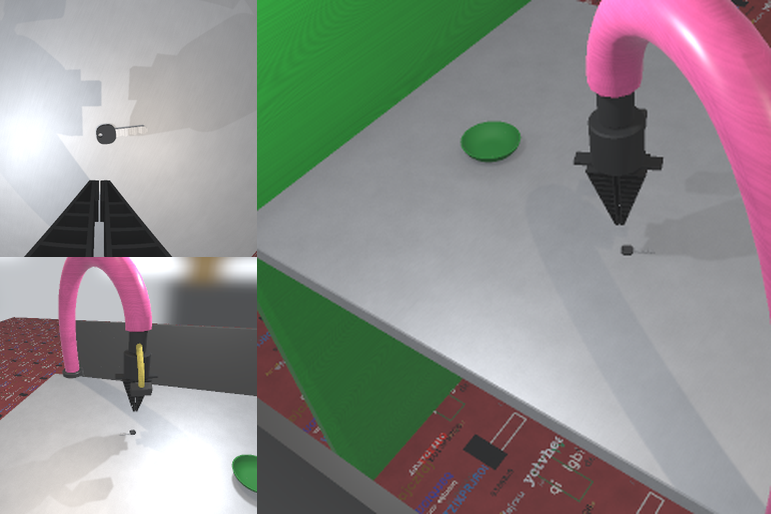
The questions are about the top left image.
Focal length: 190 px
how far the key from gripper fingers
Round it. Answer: 3 inches
